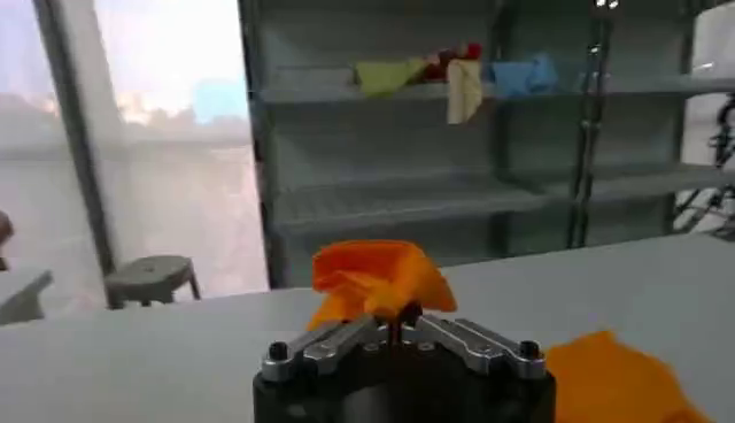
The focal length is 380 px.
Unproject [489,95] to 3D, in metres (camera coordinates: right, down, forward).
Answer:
(0.363, -0.361, 1.134)

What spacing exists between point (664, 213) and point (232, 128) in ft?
6.73

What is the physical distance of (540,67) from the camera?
44.52 inches

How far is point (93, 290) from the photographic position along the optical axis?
1.58 meters

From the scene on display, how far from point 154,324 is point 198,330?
6.4 cm

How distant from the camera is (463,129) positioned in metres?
1.51

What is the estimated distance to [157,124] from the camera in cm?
145.6

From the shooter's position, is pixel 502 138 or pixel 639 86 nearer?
pixel 639 86

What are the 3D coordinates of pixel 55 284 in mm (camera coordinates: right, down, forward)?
(-1293, 281, 1551)

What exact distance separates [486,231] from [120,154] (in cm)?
151.3

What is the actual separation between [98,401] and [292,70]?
119.7 cm

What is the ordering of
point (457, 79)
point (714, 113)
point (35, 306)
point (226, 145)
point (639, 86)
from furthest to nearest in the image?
point (714, 113), point (226, 145), point (639, 86), point (457, 79), point (35, 306)

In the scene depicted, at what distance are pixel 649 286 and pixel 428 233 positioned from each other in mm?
1042

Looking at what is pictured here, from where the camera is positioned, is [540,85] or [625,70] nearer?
[540,85]

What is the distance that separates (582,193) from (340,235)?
845 millimetres

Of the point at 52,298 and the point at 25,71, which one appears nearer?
the point at 25,71

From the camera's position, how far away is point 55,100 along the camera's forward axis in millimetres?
1377

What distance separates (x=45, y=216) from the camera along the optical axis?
147.7cm

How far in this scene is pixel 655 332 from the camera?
0.43m

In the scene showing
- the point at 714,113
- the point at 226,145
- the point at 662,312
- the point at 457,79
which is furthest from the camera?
the point at 714,113

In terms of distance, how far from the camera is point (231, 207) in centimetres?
157.1

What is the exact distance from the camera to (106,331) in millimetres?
466

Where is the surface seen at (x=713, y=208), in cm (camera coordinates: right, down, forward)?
(180.2, -4.0, 196.5)
